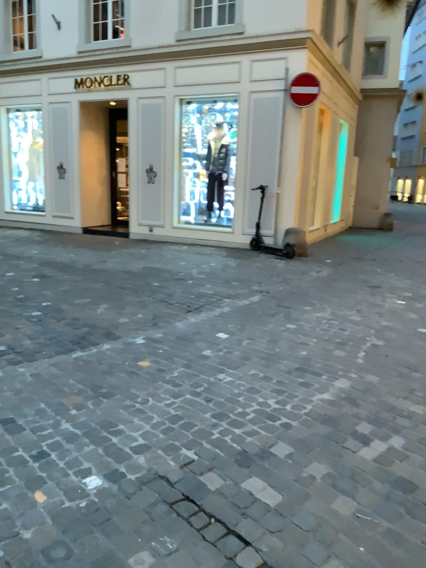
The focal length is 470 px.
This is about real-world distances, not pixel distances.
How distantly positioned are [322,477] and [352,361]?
148 cm

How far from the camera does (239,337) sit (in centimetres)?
403

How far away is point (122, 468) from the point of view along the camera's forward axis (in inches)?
84.8

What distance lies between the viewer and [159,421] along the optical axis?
101 inches

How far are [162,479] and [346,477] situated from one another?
831mm

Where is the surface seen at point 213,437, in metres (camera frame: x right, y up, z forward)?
(0.00, -0.81, 2.42)

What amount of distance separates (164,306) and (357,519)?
3302 mm

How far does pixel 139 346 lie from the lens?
12.4 feet

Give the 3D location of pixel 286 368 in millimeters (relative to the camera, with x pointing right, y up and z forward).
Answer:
(523, -640, 3350)

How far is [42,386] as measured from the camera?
9.88ft

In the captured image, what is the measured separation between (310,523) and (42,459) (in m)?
1.23

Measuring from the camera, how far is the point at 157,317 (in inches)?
180

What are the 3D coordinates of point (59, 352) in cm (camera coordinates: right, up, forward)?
(-116, -57, 360)

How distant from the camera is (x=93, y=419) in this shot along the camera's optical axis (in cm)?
258

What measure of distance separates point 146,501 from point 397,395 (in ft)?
5.78

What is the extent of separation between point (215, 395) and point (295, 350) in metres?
1.03

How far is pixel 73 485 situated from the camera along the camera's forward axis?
6.63ft

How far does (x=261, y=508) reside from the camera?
194 centimetres
